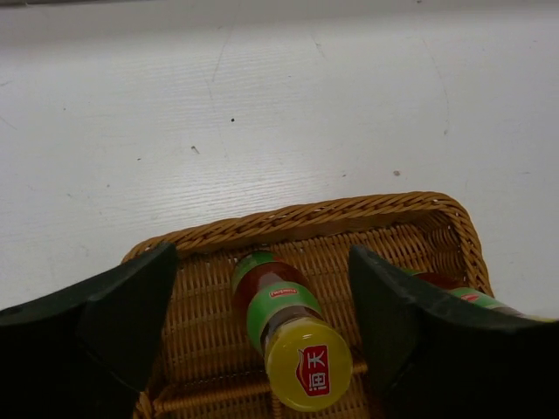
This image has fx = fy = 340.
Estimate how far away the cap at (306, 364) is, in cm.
13.2
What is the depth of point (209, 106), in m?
0.345
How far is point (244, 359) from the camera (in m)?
0.305
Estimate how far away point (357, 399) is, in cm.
30.7
